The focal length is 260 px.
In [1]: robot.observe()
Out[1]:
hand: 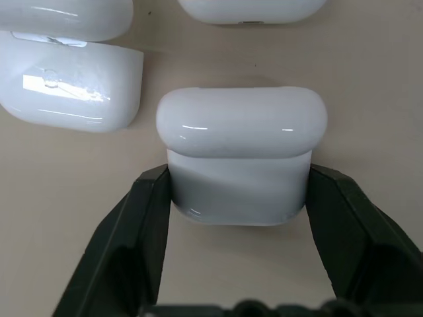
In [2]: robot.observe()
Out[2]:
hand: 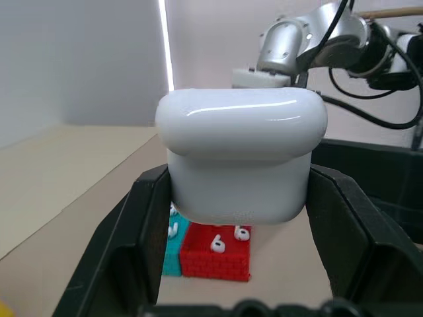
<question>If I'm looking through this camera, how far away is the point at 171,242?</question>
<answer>31.8 cm.</answer>
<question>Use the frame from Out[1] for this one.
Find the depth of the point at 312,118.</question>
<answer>7.3 cm.</answer>
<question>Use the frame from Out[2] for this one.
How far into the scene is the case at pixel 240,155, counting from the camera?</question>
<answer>7.9 cm.</answer>
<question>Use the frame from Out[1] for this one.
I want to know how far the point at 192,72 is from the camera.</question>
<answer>9.3 cm.</answer>
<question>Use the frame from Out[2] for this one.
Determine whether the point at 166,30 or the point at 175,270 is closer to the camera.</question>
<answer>The point at 175,270.</answer>
